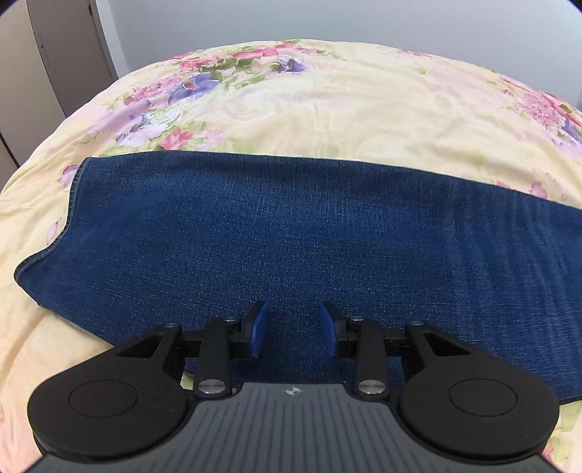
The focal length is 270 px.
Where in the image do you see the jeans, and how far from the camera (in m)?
(291,233), 0.192 m

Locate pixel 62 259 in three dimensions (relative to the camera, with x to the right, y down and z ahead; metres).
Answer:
(-0.209, 0.013, 0.184)

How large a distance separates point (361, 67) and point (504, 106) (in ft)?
0.913

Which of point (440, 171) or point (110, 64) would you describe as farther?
point (110, 64)

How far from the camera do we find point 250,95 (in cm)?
33.3

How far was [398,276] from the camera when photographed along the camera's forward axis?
0.555ft

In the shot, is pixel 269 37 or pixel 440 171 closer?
pixel 440 171

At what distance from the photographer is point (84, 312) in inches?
5.94

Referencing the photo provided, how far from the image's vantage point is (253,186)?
21.6 cm

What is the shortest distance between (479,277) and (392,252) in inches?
2.72

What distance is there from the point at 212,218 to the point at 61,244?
0.167m

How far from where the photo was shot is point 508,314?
0.142 m

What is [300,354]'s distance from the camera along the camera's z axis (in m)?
0.140

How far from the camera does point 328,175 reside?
0.221 m

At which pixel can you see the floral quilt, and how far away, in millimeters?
(327, 109), 299 millimeters

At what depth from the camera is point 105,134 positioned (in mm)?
325

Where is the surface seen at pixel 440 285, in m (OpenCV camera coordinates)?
(0.098, 0.027, 0.163)

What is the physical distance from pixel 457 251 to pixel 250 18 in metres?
1.878

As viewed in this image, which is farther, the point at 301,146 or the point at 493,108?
the point at 493,108
